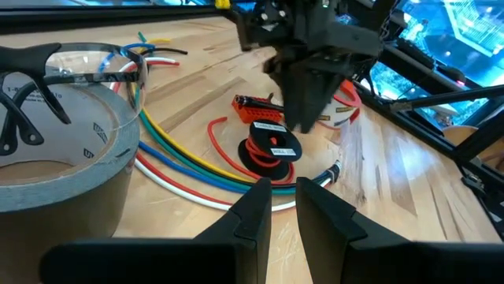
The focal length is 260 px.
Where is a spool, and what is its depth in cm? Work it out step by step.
Pixel: (272, 139)
Edge pixels: (248, 138), (290, 162)
Size in pixels = √((290 − 248)² + (162 − 138)²) = 48 px
Real size ≈ 5.2 cm
Distance from the camera = focal length × real size / size in pixels = 260 × 5.2 / 48 = 28.2 cm
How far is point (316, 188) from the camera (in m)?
0.09
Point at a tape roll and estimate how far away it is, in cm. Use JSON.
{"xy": [61, 207], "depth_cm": 10.7}
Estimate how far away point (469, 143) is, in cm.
62.6
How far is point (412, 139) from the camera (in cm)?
62.7
